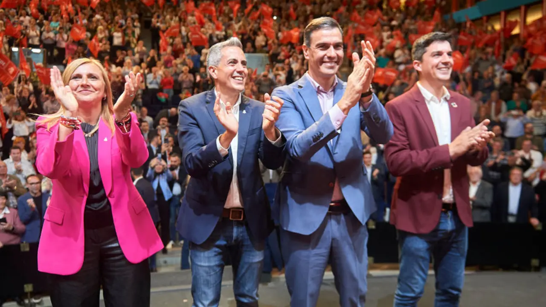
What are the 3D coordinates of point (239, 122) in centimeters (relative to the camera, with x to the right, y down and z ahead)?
(-16, -15, 228)

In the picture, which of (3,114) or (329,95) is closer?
(329,95)

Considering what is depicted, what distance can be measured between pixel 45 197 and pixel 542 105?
7045mm

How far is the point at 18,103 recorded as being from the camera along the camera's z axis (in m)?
7.29

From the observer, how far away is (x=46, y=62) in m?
8.64

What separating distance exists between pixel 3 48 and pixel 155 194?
462 cm

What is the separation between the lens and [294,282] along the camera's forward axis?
2.20m

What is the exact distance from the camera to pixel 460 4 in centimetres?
1546

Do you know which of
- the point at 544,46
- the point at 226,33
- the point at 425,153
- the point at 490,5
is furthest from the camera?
the point at 490,5

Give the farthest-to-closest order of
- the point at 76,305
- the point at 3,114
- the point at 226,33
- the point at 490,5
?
the point at 490,5, the point at 226,33, the point at 3,114, the point at 76,305

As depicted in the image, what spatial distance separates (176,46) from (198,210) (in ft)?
27.8

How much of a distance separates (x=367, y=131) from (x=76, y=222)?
131 centimetres

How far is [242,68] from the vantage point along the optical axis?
88.9 inches

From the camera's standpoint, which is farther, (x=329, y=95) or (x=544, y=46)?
(x=544, y=46)

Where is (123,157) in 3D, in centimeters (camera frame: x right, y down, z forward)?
(-62, 2, 204)

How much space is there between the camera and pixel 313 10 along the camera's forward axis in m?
13.3

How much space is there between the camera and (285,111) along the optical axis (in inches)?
87.0

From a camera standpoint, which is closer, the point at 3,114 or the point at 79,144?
the point at 79,144

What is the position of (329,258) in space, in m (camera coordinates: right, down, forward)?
(0.27, 0.49, 2.30)

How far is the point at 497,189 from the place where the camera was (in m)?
5.32

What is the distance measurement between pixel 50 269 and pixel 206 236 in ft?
2.11

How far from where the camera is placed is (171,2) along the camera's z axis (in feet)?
40.3

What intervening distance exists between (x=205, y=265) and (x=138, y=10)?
11.1 m
